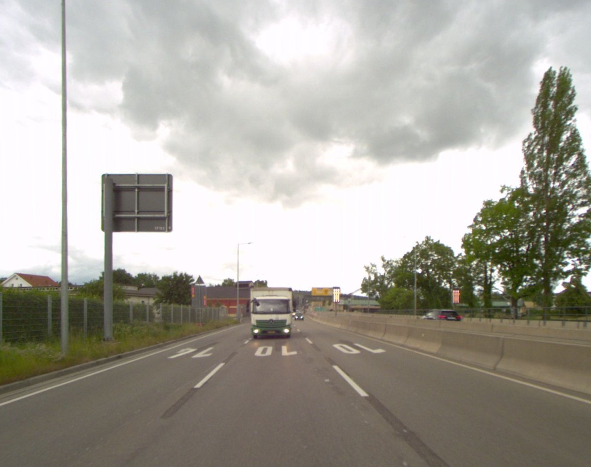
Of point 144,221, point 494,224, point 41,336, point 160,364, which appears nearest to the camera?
point 160,364

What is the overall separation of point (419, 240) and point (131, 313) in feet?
164

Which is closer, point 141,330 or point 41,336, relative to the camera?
point 41,336

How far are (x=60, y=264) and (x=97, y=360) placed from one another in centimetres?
321

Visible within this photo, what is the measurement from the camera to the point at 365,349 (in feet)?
51.0

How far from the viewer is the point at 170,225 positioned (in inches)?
685

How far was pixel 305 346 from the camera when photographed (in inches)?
663

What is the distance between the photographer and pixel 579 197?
32.4 meters

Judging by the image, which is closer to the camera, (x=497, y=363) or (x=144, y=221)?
(x=497, y=363)

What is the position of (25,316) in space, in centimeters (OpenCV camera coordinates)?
(-1003, 306, 1422)

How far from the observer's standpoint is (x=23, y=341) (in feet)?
46.2

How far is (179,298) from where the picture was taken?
56.1m

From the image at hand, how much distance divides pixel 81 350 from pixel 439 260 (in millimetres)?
58167

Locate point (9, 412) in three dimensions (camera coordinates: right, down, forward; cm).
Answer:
(-507, 313, 644)

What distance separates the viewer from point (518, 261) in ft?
127

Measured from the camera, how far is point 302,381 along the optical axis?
8662mm

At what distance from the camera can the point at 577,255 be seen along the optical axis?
111 ft

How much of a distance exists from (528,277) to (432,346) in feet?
91.6

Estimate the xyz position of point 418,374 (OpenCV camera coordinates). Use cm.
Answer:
(298, 342, 927)

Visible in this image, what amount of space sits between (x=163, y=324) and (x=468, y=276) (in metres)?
35.9

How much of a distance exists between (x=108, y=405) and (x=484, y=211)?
37.9 metres

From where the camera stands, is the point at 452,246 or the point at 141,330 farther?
the point at 452,246

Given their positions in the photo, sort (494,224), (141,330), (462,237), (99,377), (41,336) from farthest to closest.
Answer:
(462,237) > (494,224) > (141,330) > (41,336) > (99,377)
